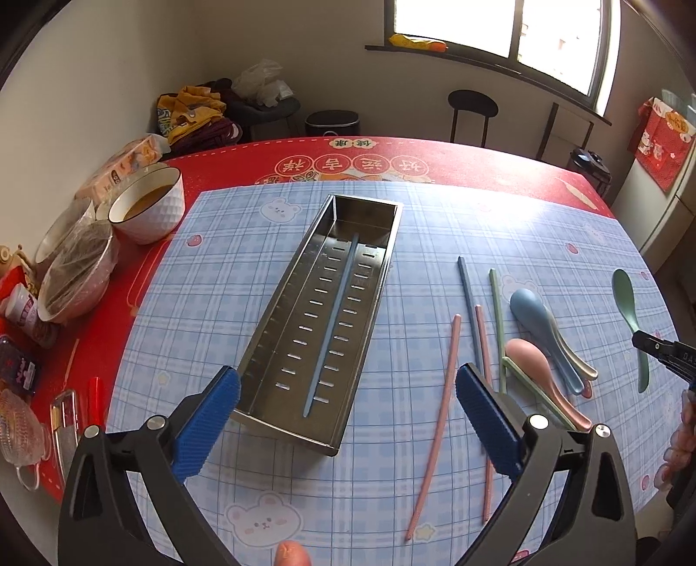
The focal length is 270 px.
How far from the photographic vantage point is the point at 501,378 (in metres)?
0.22

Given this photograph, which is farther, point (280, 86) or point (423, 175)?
point (280, 86)

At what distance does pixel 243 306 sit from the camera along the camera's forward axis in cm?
28.2

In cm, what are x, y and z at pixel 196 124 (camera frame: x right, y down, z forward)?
(-44.6, -49.2, 59.7)

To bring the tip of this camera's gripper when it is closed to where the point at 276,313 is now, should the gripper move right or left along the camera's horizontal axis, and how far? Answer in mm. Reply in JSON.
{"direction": "left", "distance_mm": 64}

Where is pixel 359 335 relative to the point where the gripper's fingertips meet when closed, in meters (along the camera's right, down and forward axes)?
(0.013, 0.010, 0.130)

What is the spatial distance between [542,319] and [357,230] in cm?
25.5

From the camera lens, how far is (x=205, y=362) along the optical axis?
0.796 ft

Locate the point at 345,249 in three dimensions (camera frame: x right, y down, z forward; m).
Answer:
(-0.001, -0.049, 0.328)

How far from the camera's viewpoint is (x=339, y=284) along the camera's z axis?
0.30 metres

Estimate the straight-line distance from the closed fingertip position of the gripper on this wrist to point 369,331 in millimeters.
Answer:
90

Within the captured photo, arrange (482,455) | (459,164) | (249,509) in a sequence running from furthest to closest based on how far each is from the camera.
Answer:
(459,164) > (482,455) > (249,509)

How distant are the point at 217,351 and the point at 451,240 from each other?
316 mm

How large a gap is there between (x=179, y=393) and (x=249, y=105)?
1008mm

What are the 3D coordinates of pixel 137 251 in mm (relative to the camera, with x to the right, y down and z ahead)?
(-347, -63, 345)

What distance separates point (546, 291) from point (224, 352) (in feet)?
1.31

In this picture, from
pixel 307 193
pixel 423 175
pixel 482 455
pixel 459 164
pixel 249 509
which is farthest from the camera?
pixel 459 164

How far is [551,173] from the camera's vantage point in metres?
0.49

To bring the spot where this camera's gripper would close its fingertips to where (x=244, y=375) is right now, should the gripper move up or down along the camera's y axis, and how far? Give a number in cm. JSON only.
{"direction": "down", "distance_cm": 3.5}

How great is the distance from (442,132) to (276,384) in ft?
4.45

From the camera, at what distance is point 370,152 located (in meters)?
0.49

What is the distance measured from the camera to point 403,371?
0.24 meters

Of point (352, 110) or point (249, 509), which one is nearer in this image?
point (249, 509)

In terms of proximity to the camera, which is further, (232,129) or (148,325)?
(232,129)

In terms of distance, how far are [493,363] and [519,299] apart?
3.32 inches

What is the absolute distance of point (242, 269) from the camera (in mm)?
313

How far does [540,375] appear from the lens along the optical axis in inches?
8.20
